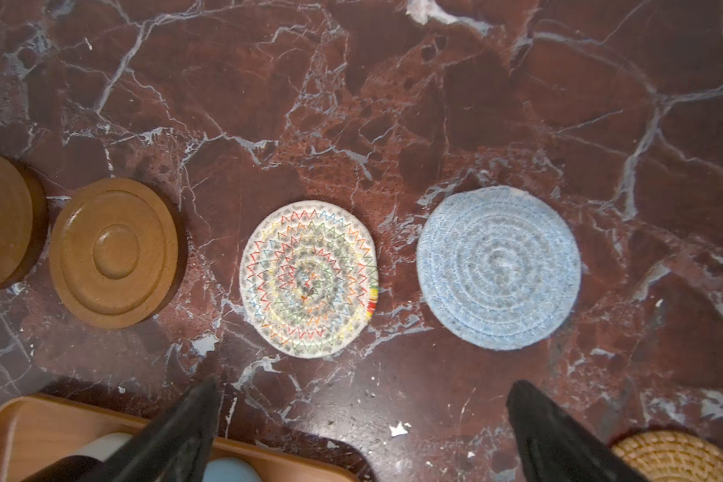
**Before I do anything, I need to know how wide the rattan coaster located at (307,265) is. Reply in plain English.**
Best guess: 10.2 cm.

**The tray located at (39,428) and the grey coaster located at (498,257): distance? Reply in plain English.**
They're about 37.8 cm apart.

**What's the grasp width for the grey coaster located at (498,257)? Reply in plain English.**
Probably around 10.8 cm.

